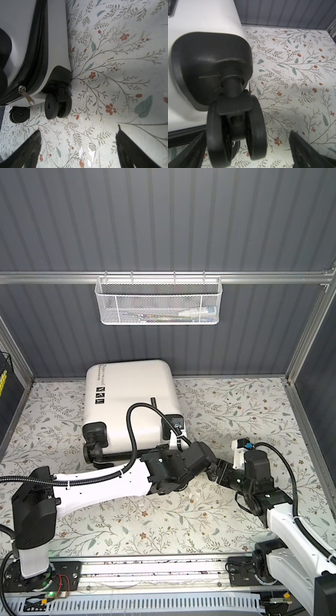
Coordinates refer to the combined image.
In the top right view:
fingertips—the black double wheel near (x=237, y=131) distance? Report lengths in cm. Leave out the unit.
2.0
